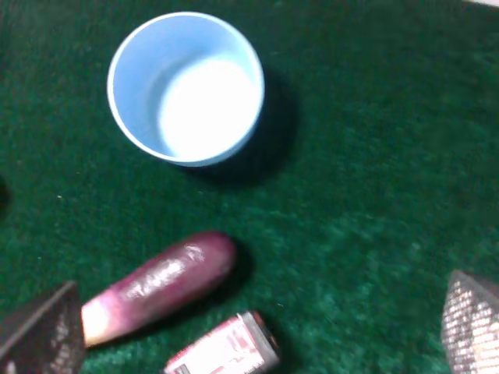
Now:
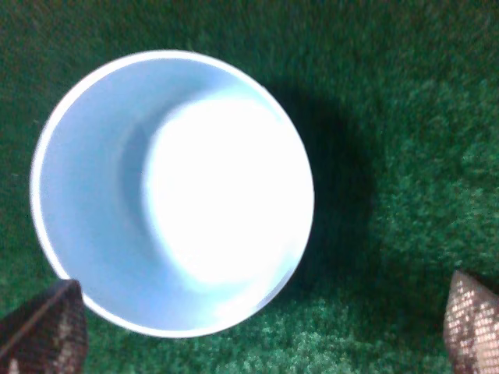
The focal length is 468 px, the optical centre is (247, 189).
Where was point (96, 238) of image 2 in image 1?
[138, 116]
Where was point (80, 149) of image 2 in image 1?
[139, 64]
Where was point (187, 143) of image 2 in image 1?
[195, 84]
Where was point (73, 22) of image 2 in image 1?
[138, 13]
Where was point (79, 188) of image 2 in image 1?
[134, 86]
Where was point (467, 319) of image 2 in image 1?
on the gripper
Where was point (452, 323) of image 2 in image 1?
on the gripper
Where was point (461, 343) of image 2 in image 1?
on the gripper
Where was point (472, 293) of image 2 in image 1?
on the gripper
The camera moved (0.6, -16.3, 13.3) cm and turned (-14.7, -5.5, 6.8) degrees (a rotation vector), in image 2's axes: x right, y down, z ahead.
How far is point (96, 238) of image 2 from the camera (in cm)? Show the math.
Match in image 1: (138, 116)
Lens distortion: small
Corrected for the turn = (138, 116) rotated by (14.7, 5.5, -6.8) degrees = (163, 0)
Disparity in y = 0 − 238 = -238 px
Pixels from centre = 0 − 189 = -189 px
Depth = (focal length × move down − pixels from centre × move ahead) ÷ disparity = (468 × (-16.3) − (-189) × 13.3) ÷ (-238) = (-7628.4 − (-2513.7)) ÷ (-238) = -5114.7 ÷ (-238) = 21.5 cm
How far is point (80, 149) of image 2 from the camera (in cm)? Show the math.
Match in image 1: (139, 64)
Lens distortion: small
Corrected for the turn = (139, 64) rotated by (14.7, 5.5, -6.8) degrees = (154, -60)
Disparity in y = -60 − 149 = -209 px
Pixels from centre = -60 − 189 = -249 px
Depth = (focal length × move down − pixels from centre × move ahead) ÷ disparity = (468 × (-16.3) − (-249) × 13.3) ÷ (-209) = (-7628.4 − (-3311.7)) ÷ (-209) = -4316.7 ÷ (-209) = 20.7 cm
